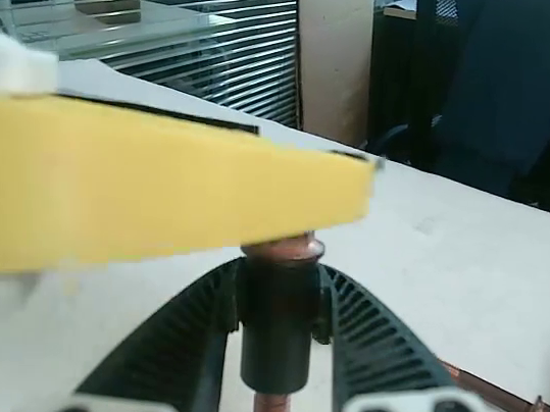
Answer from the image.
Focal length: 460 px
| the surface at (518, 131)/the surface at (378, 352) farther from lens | surface at (518, 131) |
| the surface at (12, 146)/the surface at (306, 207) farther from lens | surface at (306, 207) |
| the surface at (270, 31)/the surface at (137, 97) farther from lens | surface at (270, 31) |
